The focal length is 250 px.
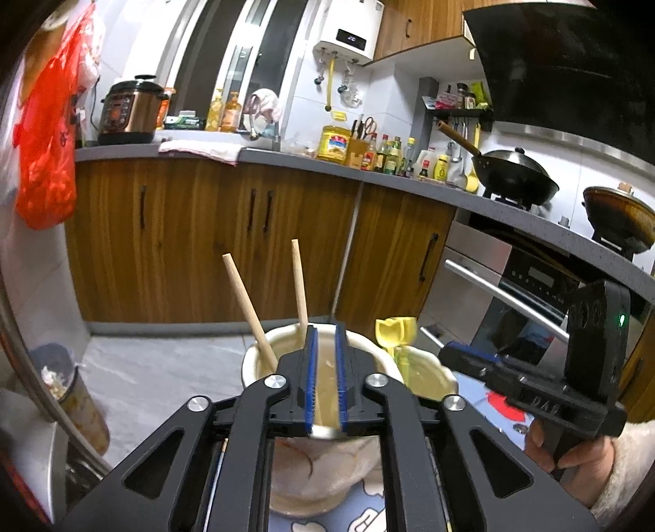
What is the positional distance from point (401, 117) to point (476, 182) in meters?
0.60

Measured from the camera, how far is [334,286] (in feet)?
3.87

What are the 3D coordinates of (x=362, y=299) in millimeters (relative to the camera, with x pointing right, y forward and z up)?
(139, 1018, -118)

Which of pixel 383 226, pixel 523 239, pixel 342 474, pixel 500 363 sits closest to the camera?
pixel 342 474

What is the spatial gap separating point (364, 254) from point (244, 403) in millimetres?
965

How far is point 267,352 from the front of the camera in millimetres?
123

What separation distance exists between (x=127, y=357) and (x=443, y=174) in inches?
68.87

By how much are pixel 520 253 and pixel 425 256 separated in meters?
0.30

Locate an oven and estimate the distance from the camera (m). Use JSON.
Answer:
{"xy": [512, 295], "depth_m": 0.470}

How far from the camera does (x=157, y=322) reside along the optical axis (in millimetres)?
868

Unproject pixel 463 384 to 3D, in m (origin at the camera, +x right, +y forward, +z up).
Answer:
(0.213, 0.325, -0.180)

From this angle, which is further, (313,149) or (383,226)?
(313,149)

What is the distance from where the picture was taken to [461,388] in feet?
1.04

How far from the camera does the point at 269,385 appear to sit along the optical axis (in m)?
0.08

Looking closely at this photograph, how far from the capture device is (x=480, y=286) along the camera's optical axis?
51.2cm

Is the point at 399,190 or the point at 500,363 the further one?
the point at 399,190

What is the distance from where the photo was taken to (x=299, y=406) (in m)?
0.07

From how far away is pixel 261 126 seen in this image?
107.6cm
